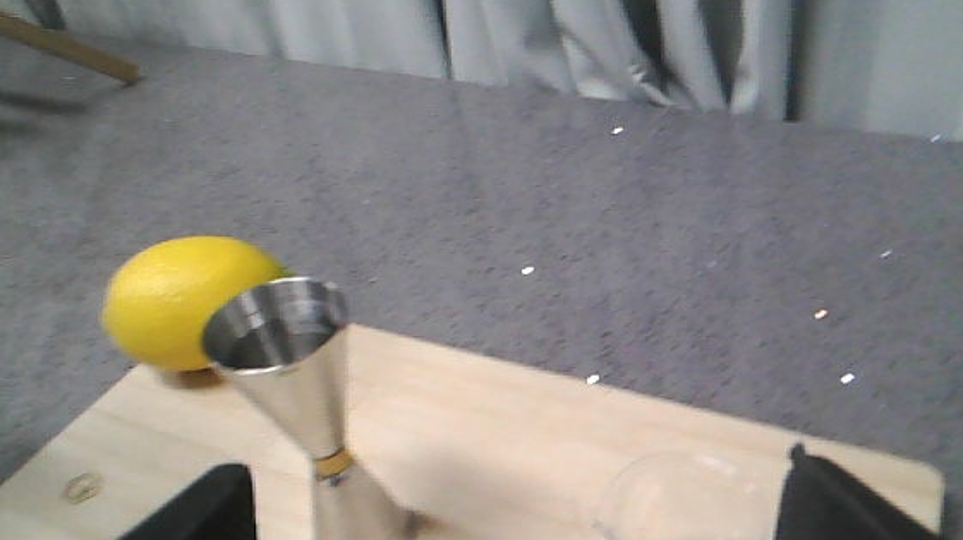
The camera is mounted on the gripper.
[request] Which direction, left or right, would the jigger travel in this view if relocated to the gripper's other side?
[reply] Right
[request] If this photo were flipped vertically, would the lemon appear on the right or left side of the gripper?
[reply] Left
